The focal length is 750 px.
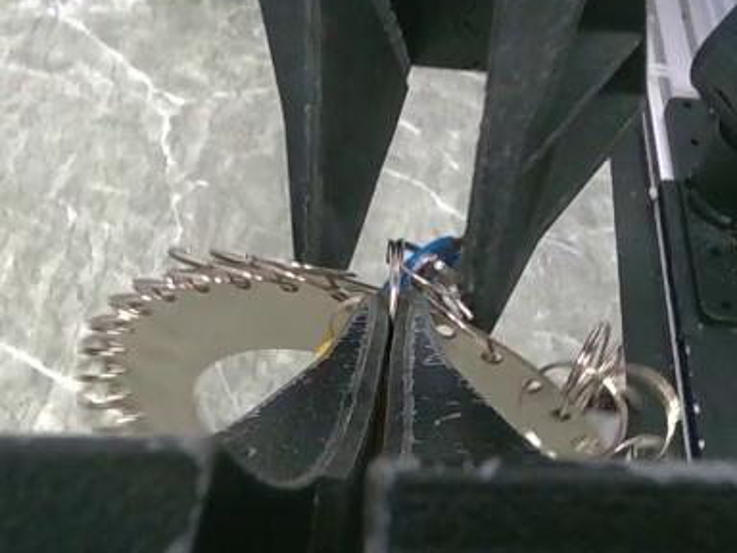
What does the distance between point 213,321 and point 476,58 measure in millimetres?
101

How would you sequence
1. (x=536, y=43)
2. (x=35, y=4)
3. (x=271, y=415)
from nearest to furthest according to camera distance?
(x=271, y=415)
(x=536, y=43)
(x=35, y=4)

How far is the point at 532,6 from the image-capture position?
136mm

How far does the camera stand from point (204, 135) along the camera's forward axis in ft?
1.785

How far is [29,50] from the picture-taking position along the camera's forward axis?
0.604 m

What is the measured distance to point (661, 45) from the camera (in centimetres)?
59.8

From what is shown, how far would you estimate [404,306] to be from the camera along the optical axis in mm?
139

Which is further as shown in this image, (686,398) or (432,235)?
(432,235)

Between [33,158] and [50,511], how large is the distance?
553 millimetres

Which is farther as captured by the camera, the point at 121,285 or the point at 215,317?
the point at 121,285

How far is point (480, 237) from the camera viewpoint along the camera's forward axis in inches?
6.03

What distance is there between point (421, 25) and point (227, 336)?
96 mm

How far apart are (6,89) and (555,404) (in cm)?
55.1

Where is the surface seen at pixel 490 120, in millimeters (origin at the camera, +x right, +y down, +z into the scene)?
(24, -31, 146)

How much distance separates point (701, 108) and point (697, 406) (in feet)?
0.797

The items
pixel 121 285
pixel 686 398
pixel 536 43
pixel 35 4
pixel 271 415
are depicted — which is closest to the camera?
pixel 271 415

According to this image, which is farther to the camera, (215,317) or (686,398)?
(686,398)

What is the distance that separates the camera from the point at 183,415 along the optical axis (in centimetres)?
18.9

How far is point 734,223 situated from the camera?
0.466 m

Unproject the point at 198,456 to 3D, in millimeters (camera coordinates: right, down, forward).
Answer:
(-8, 8, 37)

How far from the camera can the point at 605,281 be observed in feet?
1.509

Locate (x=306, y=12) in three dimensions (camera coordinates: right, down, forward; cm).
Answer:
(-1.3, -5.6, 15.8)

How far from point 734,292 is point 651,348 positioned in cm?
6.4
